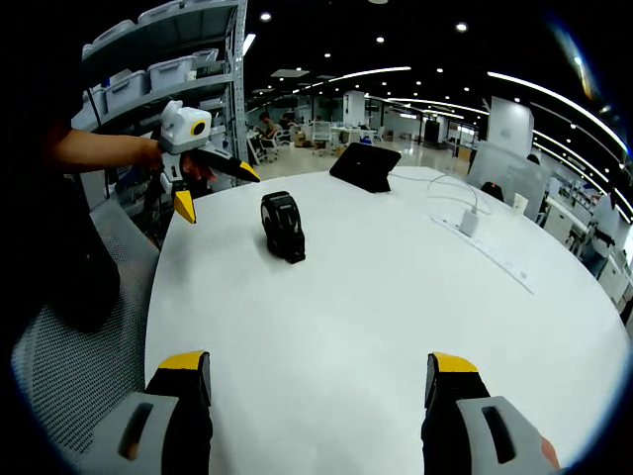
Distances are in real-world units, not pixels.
Judging from the image, how far is the point at <349, 294> from the point at <335, 119>?
=> Around 6071 millimeters.
Judging from the image, how far is the point at <415, 191> from the point at <463, 237>?
=> Around 271 millimeters.
Judging from the image, how far is the point at <200, 111> from the point at <316, 138>?
=> Around 4750 millimeters.
Range to the point at <335, 119>?
=> Around 5001 millimeters.
Can you tell how far the point at <349, 294> is from the camera?
=> Around 253 millimeters.
Let me know the depth of the point at <415, 191>.
=> Around 588 millimeters.
Say the depth of the point at <316, 138>.
=> Around 4319 millimeters.
Give me the depth of the point at <429, 268>.
=> Around 292 millimeters.
